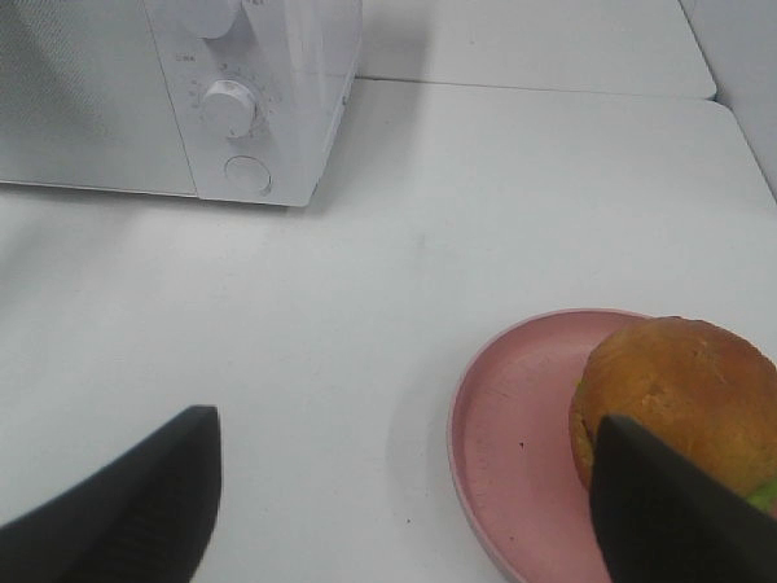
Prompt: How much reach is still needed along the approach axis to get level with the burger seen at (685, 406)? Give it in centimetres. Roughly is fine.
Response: 16

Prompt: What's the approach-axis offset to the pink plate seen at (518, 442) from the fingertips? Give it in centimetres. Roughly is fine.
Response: 23

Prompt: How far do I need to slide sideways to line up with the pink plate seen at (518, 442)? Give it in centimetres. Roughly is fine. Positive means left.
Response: -7

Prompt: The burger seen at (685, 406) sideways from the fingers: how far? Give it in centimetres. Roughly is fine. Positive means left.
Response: -13

